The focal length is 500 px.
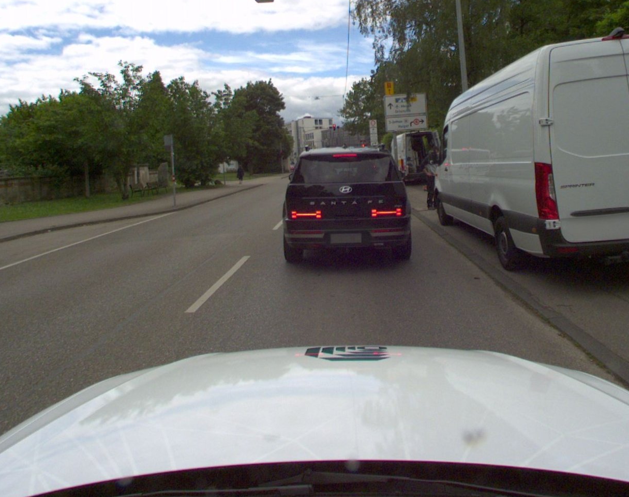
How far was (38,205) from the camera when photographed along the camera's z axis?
23.2 m

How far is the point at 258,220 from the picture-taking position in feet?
43.2

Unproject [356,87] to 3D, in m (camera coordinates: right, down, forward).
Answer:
(5.29, -19.65, 59.51)

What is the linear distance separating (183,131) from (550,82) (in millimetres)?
30294

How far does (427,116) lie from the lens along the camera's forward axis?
22.7 m

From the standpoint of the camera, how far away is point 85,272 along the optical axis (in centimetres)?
810

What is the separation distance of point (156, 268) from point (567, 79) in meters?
6.03

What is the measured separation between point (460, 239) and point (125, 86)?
756 inches

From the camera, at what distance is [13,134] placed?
29751 millimetres

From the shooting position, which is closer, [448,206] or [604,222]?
[604,222]

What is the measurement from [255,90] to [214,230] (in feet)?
166

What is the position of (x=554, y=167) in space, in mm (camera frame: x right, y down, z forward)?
(2436, -802, 4912)

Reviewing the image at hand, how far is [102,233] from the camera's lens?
13.8 m

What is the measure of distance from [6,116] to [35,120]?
3480mm

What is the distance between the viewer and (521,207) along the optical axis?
18.4ft

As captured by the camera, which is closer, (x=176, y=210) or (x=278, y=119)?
(x=176, y=210)

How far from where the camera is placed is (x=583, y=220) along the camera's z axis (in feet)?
16.3

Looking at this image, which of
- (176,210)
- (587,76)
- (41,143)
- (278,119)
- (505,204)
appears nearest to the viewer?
(587,76)

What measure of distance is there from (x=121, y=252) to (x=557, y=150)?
7.87m

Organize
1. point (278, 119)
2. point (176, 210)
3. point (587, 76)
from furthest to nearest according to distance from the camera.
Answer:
point (278, 119) > point (176, 210) > point (587, 76)

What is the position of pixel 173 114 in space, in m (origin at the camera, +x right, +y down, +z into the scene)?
(-9.55, -9.04, 33.55)

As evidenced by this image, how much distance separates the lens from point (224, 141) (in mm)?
35005

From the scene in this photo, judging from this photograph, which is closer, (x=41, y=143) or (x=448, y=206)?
(x=448, y=206)
